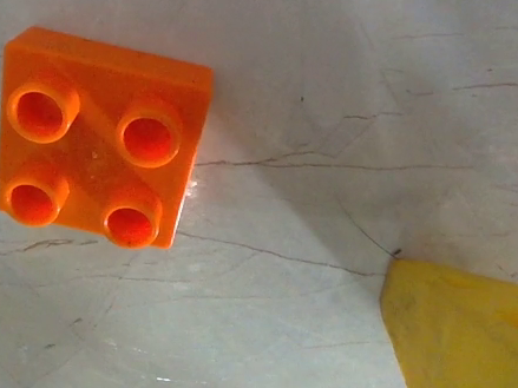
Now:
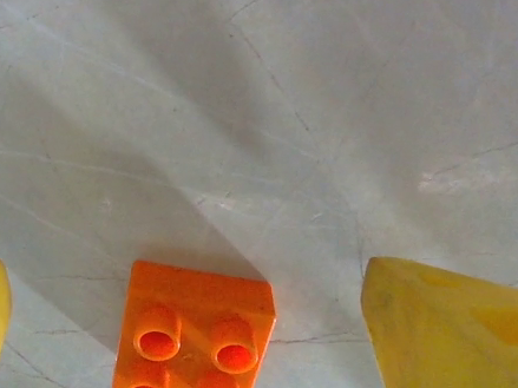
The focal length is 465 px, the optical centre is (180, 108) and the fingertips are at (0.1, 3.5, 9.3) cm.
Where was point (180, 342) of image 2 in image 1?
[73, 120]
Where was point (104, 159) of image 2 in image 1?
out of view
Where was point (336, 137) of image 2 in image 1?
out of view
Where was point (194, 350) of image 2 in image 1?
[96, 140]
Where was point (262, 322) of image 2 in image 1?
[192, 101]
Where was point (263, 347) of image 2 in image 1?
[195, 136]
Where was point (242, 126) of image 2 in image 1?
out of view
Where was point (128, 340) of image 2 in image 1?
[4, 116]
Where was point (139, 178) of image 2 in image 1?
out of view
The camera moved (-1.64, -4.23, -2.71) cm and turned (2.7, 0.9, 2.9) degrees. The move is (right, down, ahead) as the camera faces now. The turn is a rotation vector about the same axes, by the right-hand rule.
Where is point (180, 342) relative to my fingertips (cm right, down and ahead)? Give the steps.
In image 1: (73, 120)
Lens distortion: small
Without the rotation = (73, 120) rotated by (-2.7, -0.9, -2.9) degrees = (66, 148)
Parallax in y = 148 - 342 = -194 px
Pixels from centre = 148 - 108 = 40 px
Depth = (focal length × move down - pixels from centre × move ahead) / parallax = (465 × (-4.23) - 40 × (-2.71)) / (-194) = (-1966.95 - (-108.4)) / (-194) = -1858.55 / (-194) = 9.6 cm
Right of the camera = (x - centre x) × depth / focal length = (180 - 180) × 9.6 / 465 = 0.0 cm
Down from the camera = (y - centre y) × depth / focal length = (342 - 108) × 9.6 / 465 = 4.8 cm
From the fingertips = (right, down, depth) - fingertips = (0.0, 4.8, 9.6) - (0.1, 3.5, 9.3) = (-0.1, 1.3, 0.3) cm
Between the fingers? maybe
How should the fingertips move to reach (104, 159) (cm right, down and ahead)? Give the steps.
In image 1: out of view, so can't triangulate
Depth by eye ≈ 9.4 cm
Right of the camera = (x - centre x) × depth / focal length = (104 - 180) × 9.4 / 465 = -1.5 cm
Down from the camera = (y - centre y) × depth / focal length = (159 - 108) × 9.4 / 465 = 1.0 cm
From the fingertips = (right, down, depth) - fingertips = (-1.5, 1.0, 9.4) - (0.1, 3.5, 9.3) = (-1.6, -2.5, 0.1) cm
Between the fingers? no
